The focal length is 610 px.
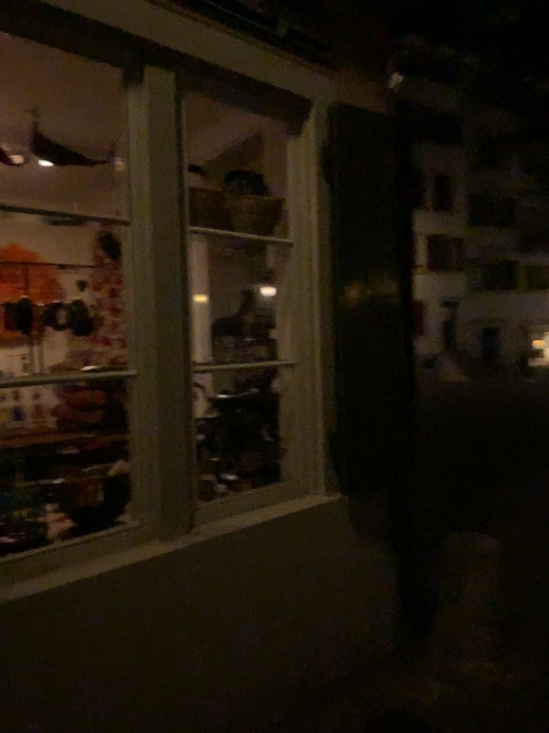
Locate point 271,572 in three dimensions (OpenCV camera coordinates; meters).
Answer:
(-0.01, 0.76, 2.19)

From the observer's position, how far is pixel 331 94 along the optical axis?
2.44 meters

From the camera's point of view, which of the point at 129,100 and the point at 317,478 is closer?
the point at 129,100

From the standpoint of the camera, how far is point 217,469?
235 centimetres

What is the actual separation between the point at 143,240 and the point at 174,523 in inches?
35.6

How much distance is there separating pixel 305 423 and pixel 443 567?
96 centimetres

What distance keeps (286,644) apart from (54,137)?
2.64 meters

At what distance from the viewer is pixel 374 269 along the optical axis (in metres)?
2.49

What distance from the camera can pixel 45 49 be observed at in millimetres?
2385

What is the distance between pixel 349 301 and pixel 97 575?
135 cm

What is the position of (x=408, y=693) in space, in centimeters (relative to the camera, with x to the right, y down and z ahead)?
(53, 130, 240)

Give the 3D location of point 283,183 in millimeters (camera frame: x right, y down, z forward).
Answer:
(46, -823, 2889)

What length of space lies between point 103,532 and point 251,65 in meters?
1.65

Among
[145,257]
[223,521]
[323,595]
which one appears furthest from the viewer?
[323,595]

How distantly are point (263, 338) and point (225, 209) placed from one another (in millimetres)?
599

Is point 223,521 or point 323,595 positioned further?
point 323,595

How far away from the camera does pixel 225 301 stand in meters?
3.56

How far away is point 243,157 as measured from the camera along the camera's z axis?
11.1ft

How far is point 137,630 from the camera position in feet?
5.90

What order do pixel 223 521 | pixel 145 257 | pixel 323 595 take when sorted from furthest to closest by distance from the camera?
1. pixel 323 595
2. pixel 223 521
3. pixel 145 257

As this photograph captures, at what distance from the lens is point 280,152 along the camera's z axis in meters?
2.94

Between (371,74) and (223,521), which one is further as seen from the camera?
(371,74)

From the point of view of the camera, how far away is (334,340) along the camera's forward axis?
241 cm
